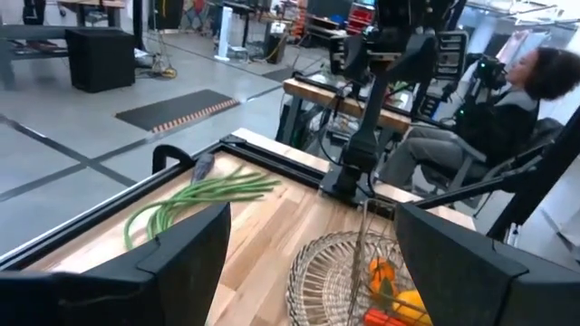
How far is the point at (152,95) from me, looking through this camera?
Depth: 342.2 cm.
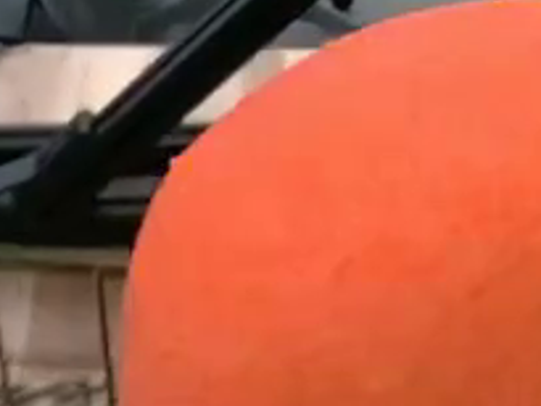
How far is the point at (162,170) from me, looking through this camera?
Depth: 45.5 cm.
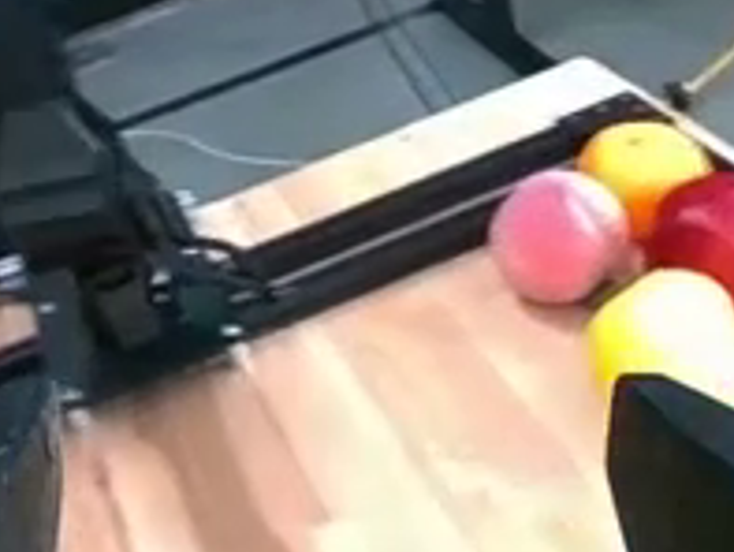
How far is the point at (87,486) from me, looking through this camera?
Depth: 69.0 cm.
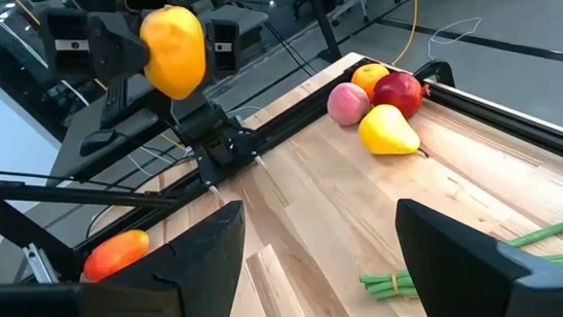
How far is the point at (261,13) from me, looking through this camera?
Depth: 98.9 cm.
